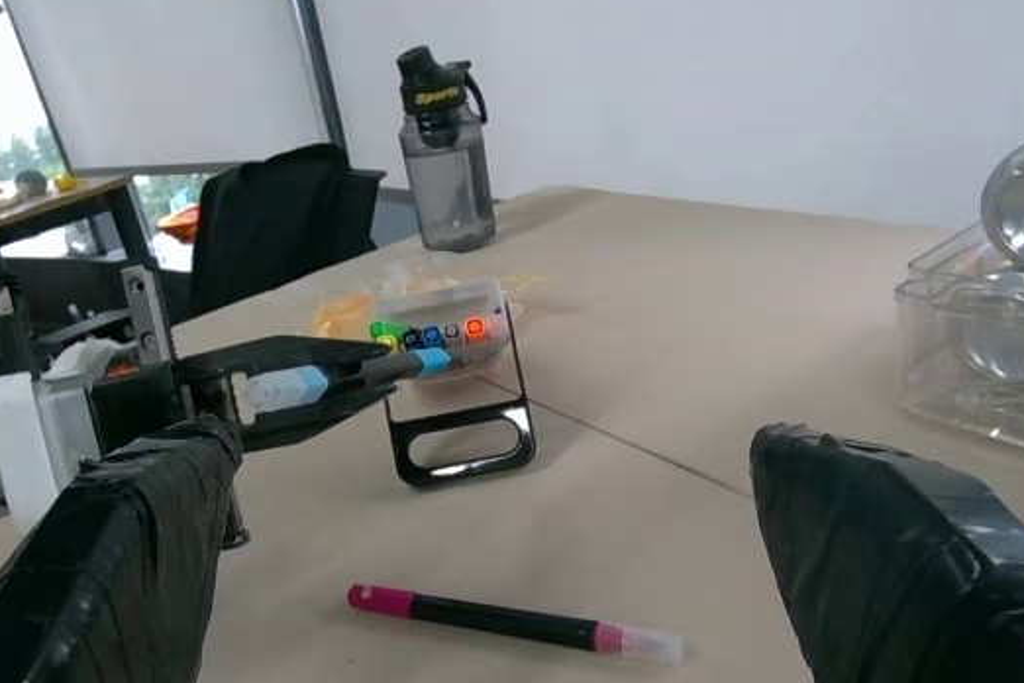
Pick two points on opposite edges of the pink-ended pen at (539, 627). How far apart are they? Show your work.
Physical span ≈ 14.0 cm
Endpoints: (347, 594), (684, 652)
Span in pixels = √((684 - 347)² + (652 - 594)²) = 342 px
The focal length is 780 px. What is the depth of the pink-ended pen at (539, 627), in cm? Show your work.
Depth = focal length × physical span / span in pixels = 780 × 14.0 / 342 = 31.9 cm
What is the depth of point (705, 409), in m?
0.420
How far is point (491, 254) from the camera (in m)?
0.743
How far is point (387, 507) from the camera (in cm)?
40.6
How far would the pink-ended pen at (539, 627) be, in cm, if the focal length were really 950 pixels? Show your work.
Depth = focal length × physical span / span in pixels = 950 × 14.0 / 342 = 38.9 cm
